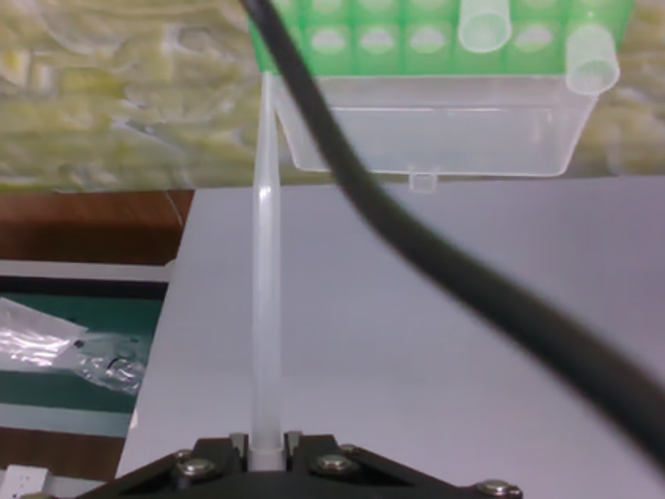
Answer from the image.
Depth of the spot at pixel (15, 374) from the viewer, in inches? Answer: The camera sees the spot at pixel (15, 374) at a depth of 47.9 in.
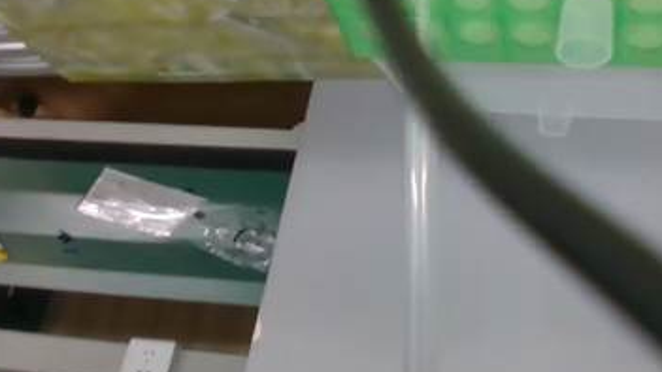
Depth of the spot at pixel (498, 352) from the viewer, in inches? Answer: The camera sees the spot at pixel (498, 352) at a depth of 24.1 in.
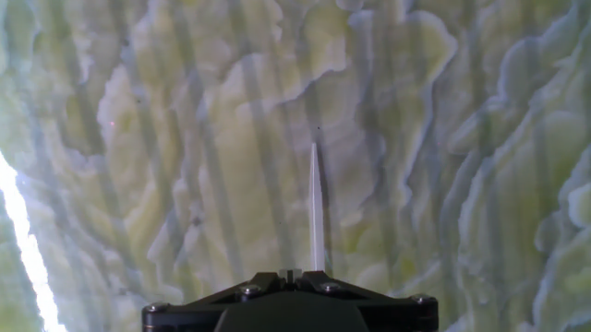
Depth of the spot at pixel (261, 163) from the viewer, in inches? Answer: The camera sees the spot at pixel (261, 163) at a depth of 12.1 in.
